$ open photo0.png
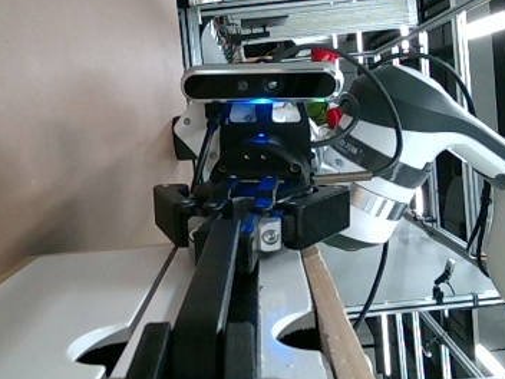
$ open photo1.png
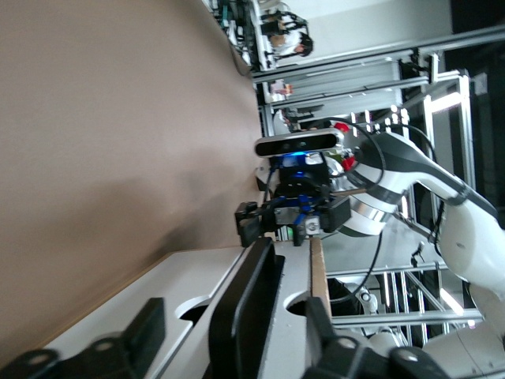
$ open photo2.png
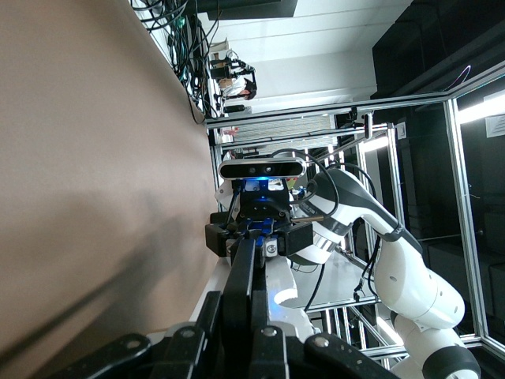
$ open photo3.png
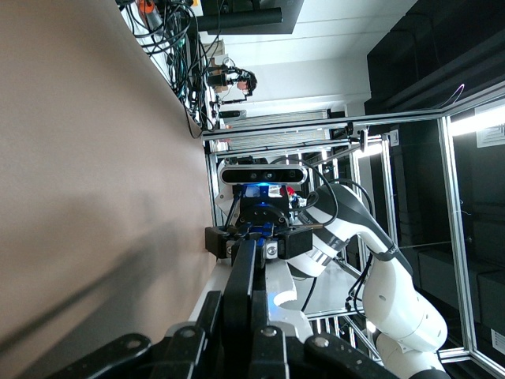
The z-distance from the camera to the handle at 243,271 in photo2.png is 16.3 cm.
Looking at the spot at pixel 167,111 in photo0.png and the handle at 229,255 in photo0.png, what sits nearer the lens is the handle at 229,255 in photo0.png.
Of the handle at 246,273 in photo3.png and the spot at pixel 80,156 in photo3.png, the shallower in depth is the handle at 246,273 in photo3.png.
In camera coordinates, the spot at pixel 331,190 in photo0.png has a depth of 35.3 cm.
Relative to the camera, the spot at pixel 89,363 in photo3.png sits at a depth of 9.8 cm.
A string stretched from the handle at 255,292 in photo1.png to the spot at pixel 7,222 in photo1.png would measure 17.5 cm.
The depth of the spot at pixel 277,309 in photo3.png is 19.9 cm.
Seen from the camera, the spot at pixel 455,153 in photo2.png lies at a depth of 139.6 cm.
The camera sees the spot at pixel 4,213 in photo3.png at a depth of 20.6 cm.
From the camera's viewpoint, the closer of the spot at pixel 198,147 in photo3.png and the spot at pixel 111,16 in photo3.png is the spot at pixel 111,16 in photo3.png.
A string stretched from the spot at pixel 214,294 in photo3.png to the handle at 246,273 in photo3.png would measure 2.1 cm.
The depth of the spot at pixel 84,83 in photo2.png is 33.8 cm.
